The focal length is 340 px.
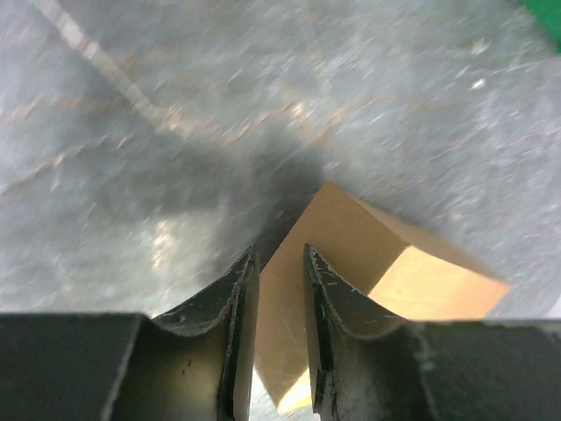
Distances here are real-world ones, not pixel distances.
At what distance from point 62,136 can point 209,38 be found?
0.07 meters

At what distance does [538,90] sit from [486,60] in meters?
0.09

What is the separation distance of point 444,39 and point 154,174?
17.9 centimetres

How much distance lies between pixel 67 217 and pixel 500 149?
30.7cm

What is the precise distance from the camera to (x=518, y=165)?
0.31 m

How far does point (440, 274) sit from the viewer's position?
0.17 meters

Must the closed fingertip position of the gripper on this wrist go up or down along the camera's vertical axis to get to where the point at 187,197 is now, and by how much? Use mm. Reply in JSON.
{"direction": "up", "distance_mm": 26}

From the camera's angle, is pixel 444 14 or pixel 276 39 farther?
pixel 444 14

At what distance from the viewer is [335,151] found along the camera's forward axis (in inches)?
7.47

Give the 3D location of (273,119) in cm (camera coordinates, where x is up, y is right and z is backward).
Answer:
(4.3, -0.6, -16.2)

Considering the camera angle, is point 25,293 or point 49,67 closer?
point 49,67

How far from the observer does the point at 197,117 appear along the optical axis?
14.3 centimetres

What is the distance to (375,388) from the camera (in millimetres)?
48

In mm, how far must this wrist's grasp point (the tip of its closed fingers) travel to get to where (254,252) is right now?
15

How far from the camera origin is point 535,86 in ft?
0.89

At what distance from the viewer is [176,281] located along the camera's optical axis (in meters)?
0.17

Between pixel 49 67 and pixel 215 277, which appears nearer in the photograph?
pixel 49 67

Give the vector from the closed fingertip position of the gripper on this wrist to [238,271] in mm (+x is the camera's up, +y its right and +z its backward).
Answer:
(0, -13, 37)

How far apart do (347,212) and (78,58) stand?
0.12m

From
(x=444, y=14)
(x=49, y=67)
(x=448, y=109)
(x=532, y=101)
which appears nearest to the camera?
(x=49, y=67)

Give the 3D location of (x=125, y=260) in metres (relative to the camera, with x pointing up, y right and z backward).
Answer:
(-0.022, -0.071, -0.152)

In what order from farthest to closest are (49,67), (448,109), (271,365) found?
(448,109) > (271,365) > (49,67)

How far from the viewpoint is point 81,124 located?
12.2 centimetres

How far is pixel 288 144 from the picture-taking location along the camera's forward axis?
0.565 ft

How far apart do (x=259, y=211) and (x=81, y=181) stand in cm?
8.1

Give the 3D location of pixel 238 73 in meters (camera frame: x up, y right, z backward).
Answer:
(0.058, -0.020, -0.145)

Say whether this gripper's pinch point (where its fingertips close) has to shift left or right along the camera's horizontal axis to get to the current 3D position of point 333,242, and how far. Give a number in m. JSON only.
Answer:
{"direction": "right", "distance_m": 0.024}
